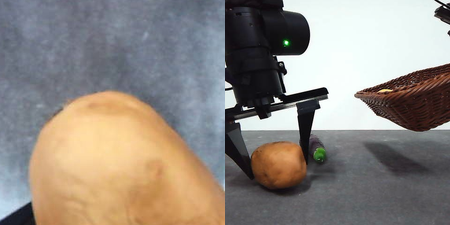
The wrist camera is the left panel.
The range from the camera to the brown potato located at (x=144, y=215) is 8.8 centimetres.
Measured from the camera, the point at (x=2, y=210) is 14.6 centimetres away.
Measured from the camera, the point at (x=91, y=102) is 9.8 centimetres away.
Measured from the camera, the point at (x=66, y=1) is 13.1 centimetres away.
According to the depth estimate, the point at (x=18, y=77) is 13.5 centimetres from the camera.
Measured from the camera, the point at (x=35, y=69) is 13.5 centimetres away.
